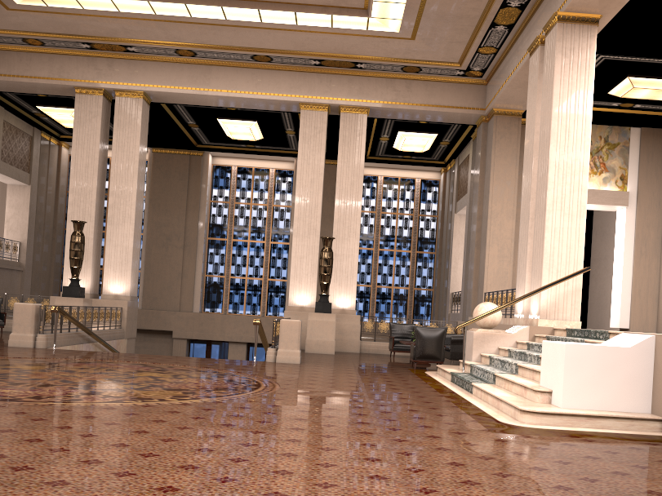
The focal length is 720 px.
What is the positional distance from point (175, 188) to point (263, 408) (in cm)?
1957

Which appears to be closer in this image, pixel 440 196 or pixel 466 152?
pixel 466 152

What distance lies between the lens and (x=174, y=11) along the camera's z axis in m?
16.2

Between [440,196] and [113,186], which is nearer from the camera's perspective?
[113,186]

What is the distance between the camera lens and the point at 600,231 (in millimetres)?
25314

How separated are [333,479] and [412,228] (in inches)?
876

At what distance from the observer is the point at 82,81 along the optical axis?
62.0 ft

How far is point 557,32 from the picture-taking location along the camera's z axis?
1252 cm

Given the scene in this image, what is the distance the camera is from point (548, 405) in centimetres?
731

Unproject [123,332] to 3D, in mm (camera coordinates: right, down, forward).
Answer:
(-5206, 2129, 18148)

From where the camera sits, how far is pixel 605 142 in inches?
746

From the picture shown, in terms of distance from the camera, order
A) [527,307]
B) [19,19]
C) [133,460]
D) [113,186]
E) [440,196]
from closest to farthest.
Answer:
[133,460] < [527,307] < [19,19] < [113,186] < [440,196]

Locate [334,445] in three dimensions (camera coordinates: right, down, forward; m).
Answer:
(0.02, 1.46, 5.23)

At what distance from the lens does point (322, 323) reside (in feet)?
55.5

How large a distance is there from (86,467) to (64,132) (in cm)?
2287

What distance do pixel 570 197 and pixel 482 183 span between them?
21.6 ft

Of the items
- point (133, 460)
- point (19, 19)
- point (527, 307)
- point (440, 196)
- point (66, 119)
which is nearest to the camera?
point (133, 460)

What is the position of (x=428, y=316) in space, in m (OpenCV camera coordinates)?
(3.52, 2.49, 25.83)

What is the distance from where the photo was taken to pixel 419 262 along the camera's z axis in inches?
1024

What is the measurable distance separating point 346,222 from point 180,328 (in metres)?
8.96

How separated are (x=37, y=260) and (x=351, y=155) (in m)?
12.0

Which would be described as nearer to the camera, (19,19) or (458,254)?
(19,19)

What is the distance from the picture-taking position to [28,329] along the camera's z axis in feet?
43.5
